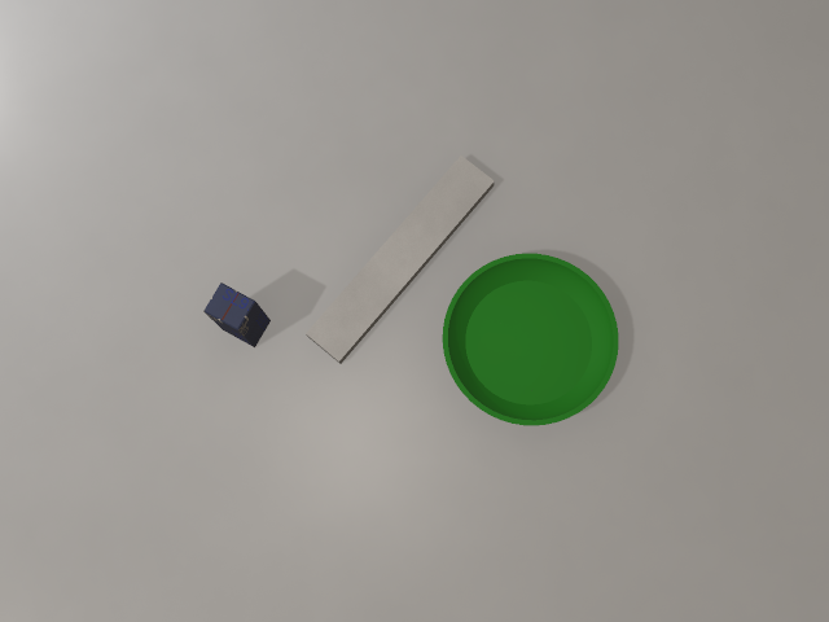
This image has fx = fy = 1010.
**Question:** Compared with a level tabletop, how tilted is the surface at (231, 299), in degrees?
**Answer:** 0

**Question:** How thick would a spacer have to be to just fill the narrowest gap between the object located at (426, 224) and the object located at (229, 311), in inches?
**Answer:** 1.1

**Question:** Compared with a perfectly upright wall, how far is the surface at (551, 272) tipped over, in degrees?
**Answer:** 43

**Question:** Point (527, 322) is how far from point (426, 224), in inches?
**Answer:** 3.7

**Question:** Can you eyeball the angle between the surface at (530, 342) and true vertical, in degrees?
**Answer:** 90

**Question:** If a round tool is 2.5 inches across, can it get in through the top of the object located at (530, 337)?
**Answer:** yep

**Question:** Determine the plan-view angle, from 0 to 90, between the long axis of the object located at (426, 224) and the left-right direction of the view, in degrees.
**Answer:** 50

